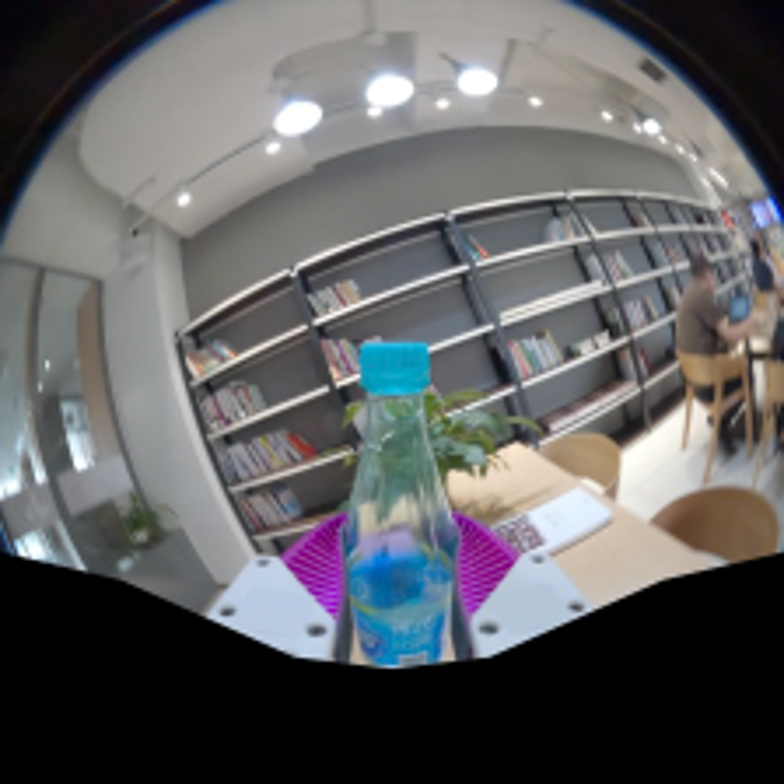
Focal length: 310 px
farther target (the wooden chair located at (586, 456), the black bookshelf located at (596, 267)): The black bookshelf
